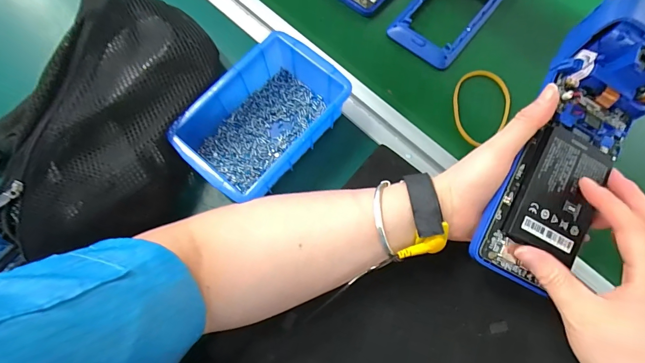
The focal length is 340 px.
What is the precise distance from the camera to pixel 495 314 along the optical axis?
286 millimetres

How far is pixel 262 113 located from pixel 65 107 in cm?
16.7

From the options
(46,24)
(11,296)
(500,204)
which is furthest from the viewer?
(46,24)

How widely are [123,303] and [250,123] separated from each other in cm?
20.5

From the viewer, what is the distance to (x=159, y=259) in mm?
222

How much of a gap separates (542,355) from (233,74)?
356 mm

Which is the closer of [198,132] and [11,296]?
[11,296]

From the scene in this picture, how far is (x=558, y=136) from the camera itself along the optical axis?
252 millimetres

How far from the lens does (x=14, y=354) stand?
138 millimetres

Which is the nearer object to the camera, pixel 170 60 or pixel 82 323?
pixel 82 323

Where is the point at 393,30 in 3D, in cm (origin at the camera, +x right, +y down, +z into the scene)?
(8.0, -17.0, 37.9)

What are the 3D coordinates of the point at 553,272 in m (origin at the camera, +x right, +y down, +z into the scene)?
(0.160, 0.063, 0.232)

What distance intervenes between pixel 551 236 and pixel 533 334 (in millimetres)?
92

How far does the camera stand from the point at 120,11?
1.035 feet

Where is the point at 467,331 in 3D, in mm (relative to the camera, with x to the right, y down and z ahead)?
(124, 128, 286)

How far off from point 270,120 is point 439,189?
180 mm

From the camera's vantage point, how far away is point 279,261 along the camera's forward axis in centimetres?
24.2

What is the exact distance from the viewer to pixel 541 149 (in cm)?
25.3

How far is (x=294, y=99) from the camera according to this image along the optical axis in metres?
0.35

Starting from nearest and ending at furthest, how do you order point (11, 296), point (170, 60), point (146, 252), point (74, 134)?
point (11, 296) → point (146, 252) → point (74, 134) → point (170, 60)

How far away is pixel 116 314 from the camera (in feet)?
0.59

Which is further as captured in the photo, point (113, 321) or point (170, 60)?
point (170, 60)

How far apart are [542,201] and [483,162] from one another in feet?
0.16
